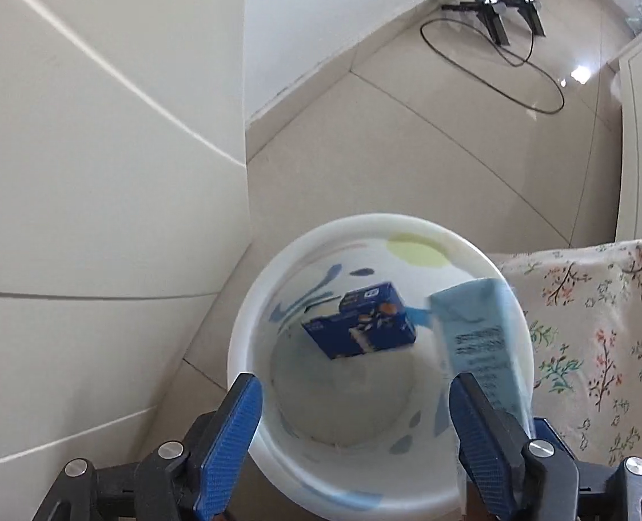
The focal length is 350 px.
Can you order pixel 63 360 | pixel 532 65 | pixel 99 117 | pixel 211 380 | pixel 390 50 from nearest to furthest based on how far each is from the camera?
pixel 99 117 → pixel 63 360 → pixel 211 380 → pixel 390 50 → pixel 532 65

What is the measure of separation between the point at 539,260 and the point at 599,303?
114 mm

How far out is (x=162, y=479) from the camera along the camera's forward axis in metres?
0.061

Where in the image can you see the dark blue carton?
(360, 328)

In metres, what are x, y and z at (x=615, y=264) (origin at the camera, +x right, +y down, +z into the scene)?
(0.256, -0.003, 0.227)

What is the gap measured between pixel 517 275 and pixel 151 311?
0.355 m

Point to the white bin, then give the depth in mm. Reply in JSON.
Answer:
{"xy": [254, 316], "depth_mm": 192}

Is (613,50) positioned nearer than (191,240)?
No

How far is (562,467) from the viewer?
5.4 cm

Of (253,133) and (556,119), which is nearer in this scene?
(253,133)

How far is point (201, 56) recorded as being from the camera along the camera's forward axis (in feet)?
0.488

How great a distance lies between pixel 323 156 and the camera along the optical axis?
0.581 meters

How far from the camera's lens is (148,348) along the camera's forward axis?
0.301 m

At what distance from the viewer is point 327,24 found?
0.444 meters

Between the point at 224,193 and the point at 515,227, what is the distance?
0.560 meters

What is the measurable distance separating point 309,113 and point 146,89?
0.513 metres

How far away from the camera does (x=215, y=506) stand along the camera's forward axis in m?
0.066

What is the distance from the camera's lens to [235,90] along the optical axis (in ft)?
0.672

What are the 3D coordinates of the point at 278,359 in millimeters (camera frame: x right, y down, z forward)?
(-43, 97, 338)
